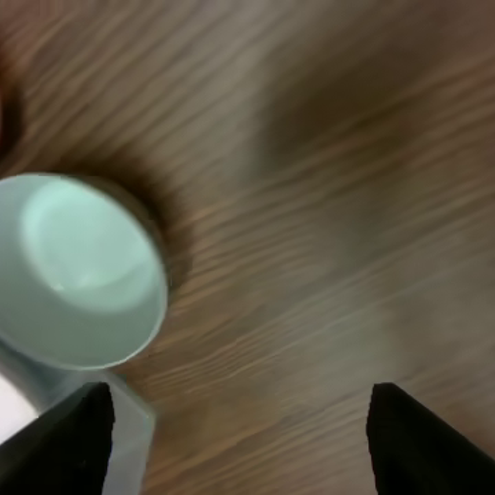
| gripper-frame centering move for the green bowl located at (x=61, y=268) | left 114 mm, down 64 mm |
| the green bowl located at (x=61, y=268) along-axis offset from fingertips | 187 mm |
